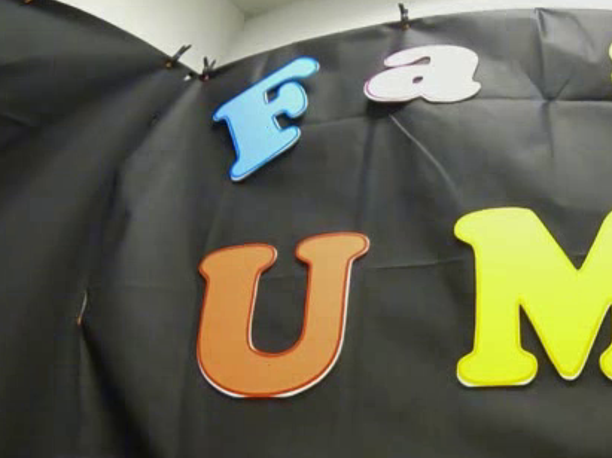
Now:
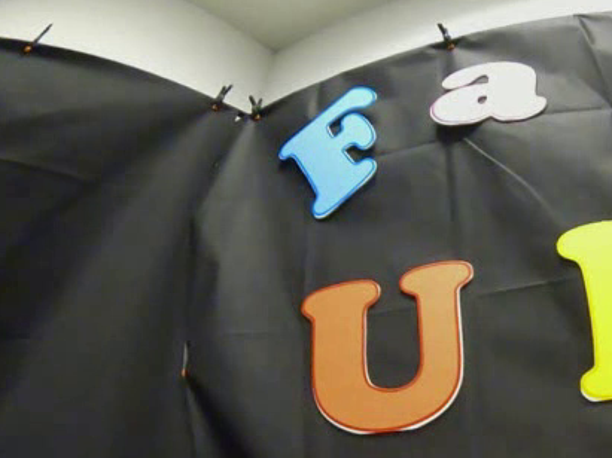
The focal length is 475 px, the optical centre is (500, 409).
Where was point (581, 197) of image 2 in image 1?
[489, 182]
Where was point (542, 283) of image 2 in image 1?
[434, 262]
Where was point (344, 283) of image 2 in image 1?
[244, 245]
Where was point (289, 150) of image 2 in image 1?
[223, 112]
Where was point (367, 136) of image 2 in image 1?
[299, 104]
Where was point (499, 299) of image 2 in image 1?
[390, 275]
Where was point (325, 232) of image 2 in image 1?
[237, 194]
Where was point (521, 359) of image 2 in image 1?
[403, 336]
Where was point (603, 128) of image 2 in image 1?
[530, 118]
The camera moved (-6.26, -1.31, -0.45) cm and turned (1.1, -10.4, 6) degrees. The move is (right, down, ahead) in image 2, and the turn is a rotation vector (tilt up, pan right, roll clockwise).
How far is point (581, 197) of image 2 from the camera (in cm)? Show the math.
In image 1: (489, 182)
Lens distortion: too large to triangulate
Depth ~ 68.2 cm
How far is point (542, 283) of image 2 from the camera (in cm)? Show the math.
In image 1: (434, 262)
Lens distortion: too large to triangulate
Depth ~ 67.9 cm
